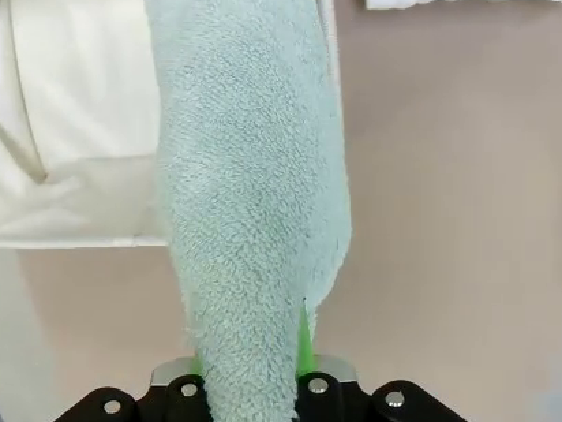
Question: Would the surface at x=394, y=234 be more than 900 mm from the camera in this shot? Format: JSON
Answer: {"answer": false}

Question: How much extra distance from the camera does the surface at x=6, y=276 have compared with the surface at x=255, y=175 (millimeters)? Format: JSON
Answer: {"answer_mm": 1369}

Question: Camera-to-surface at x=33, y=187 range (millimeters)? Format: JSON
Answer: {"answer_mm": 373}

